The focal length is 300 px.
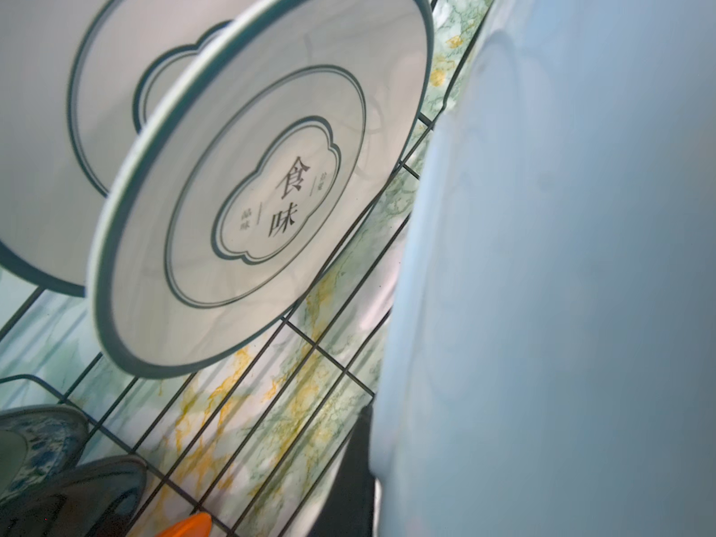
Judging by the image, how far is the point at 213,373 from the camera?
23.4cm

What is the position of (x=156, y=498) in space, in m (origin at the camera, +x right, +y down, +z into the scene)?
(-0.136, 0.147, 0.232)

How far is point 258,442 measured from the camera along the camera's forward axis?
0.231 metres

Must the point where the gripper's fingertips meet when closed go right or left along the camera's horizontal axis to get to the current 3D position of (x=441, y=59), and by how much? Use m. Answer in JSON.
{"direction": "right", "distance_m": 0.062}

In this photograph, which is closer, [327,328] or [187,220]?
[187,220]

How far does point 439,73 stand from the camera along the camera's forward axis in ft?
0.780

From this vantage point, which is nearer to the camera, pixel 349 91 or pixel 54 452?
pixel 349 91

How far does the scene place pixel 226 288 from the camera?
0.153 meters

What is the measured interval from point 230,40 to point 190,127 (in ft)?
0.074

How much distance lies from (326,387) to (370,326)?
0.053m

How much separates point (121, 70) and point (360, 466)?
136 mm

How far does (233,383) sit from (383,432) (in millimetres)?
180

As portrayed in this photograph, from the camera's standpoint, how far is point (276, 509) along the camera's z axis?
0.752 ft

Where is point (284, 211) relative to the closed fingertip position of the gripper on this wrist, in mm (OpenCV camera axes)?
(-44, -71, 52)

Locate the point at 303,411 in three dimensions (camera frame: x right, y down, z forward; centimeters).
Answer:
(-3.8, 9.7, 23.1)

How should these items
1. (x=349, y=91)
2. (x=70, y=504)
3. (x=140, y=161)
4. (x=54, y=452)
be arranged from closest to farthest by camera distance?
1. (x=140, y=161)
2. (x=349, y=91)
3. (x=70, y=504)
4. (x=54, y=452)

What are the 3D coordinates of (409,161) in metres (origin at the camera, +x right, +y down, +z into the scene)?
(0.043, -0.081, 0.234)

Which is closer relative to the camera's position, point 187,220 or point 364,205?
point 187,220

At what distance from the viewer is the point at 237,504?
230 millimetres

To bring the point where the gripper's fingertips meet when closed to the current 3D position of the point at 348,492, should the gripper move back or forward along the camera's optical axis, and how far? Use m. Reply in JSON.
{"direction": "back", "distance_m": 0.031}

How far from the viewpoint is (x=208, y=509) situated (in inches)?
9.09

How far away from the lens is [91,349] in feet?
0.782

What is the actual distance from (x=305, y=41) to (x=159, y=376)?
12.8 cm

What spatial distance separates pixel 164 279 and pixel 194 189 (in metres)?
0.034

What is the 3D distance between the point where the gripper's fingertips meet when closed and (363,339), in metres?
0.134

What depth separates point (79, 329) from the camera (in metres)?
0.239

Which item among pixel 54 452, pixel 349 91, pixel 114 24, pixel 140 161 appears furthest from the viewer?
pixel 54 452
